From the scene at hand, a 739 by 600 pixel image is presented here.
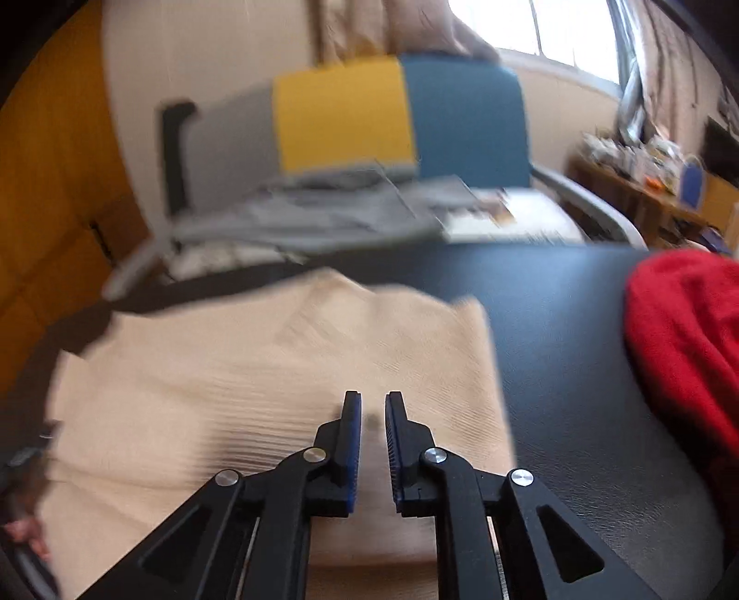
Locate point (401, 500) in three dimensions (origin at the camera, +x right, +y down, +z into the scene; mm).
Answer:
(9, 48, 67)

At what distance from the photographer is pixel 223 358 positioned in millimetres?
186

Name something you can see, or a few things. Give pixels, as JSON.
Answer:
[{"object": "red garment", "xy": [684, 342]}]

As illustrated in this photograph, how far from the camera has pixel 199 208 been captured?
81.1 cm

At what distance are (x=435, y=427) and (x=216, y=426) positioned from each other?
0.407ft

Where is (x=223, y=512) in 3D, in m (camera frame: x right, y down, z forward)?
(-0.035, 0.046, 0.052)

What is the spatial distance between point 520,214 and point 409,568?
65.5 cm

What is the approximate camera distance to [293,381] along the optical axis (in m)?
0.17

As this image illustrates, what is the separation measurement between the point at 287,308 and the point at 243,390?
82 mm

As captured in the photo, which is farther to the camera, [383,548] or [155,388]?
[155,388]

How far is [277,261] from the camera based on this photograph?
1.086 feet

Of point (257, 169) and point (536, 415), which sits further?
point (257, 169)

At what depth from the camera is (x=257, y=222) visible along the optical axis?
0.61 metres

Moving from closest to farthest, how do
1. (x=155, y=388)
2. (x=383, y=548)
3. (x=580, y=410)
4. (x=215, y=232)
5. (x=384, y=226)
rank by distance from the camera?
(x=383, y=548) < (x=580, y=410) < (x=155, y=388) < (x=384, y=226) < (x=215, y=232)

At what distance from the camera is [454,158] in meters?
0.68

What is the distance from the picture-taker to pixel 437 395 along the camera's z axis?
0.15 m

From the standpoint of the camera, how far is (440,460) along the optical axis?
0.247ft

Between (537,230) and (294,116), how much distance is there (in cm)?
70.9
